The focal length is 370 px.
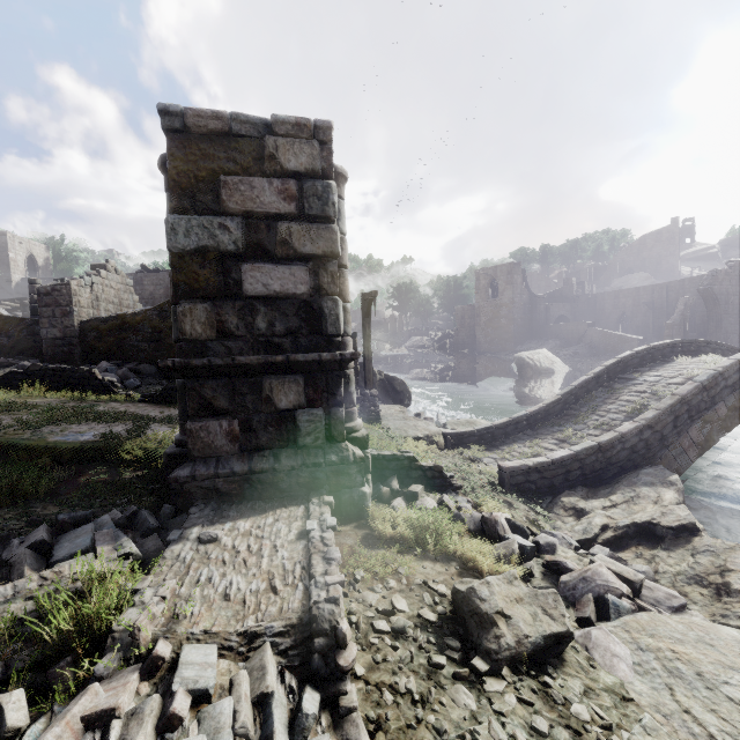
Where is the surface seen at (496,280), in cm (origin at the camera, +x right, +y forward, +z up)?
(1672, 4888, 1184)

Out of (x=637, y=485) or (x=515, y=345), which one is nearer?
(x=637, y=485)

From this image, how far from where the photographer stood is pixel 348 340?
7.04 metres

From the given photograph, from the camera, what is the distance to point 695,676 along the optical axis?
3.79 m

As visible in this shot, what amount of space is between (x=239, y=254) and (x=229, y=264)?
0.23 metres

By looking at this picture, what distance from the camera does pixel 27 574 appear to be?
371 cm

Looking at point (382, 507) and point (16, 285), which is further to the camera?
point (16, 285)

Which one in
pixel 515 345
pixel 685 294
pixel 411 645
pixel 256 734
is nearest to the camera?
pixel 256 734

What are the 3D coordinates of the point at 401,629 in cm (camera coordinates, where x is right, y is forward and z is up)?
(34, 392, -275)

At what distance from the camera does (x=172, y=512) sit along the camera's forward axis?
5.36m

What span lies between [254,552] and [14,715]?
2266 millimetres

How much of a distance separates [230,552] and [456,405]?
22.1m

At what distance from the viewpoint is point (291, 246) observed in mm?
5953

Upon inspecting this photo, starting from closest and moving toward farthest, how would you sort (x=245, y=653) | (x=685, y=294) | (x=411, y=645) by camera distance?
(x=245, y=653)
(x=411, y=645)
(x=685, y=294)

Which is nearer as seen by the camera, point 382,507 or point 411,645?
point 411,645

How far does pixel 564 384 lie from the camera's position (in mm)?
32000

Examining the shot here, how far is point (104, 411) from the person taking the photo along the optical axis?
9000mm

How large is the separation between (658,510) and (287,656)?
317 inches

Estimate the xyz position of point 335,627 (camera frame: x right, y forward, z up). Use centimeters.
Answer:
(-30, 329, -229)

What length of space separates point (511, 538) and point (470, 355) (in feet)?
155

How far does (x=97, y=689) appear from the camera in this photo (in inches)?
102

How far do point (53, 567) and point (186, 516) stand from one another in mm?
1720

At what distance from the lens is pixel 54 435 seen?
735 cm
